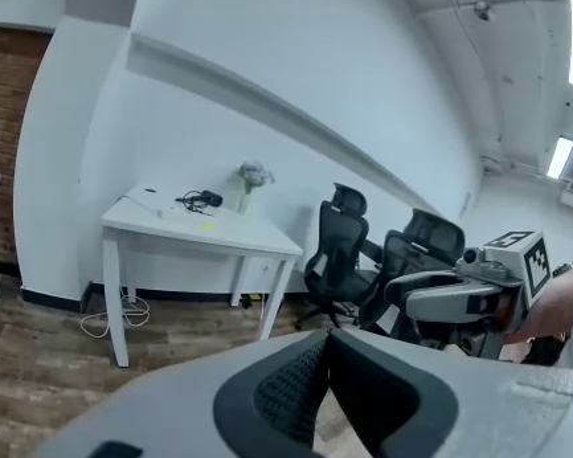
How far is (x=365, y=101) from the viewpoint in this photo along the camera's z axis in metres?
1.408

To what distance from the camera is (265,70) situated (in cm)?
103.9

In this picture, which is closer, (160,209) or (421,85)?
(160,209)

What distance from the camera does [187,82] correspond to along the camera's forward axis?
100.1cm

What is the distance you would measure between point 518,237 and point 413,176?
232.4cm

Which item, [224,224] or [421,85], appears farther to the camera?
[421,85]

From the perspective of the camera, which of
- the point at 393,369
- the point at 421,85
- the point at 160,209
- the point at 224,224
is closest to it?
the point at 393,369

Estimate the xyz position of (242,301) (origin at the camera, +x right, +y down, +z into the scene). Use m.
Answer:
(-0.379, 0.603, 1.664)

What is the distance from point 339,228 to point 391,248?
41.7 cm

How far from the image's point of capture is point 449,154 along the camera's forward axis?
89.65 inches

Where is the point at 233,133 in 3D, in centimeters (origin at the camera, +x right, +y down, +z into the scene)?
(-35.5, -60.8, 122.8)

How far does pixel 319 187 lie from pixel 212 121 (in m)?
0.954

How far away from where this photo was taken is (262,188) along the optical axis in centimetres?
144.7

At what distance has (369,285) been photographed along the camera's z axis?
57.37 inches

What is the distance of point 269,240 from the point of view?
0.982 metres

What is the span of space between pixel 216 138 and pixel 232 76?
15.19 inches

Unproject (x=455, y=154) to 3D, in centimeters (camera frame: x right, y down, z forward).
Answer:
(268.7, -124.7, 238.8)

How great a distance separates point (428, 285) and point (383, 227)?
7.591ft

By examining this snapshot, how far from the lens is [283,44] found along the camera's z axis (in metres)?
1.012

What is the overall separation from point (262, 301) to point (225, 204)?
3.036 feet

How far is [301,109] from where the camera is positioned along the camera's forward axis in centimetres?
120.9

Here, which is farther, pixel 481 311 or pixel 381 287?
pixel 381 287

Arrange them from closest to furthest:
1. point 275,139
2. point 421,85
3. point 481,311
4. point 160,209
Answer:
point 481,311 < point 160,209 < point 275,139 < point 421,85
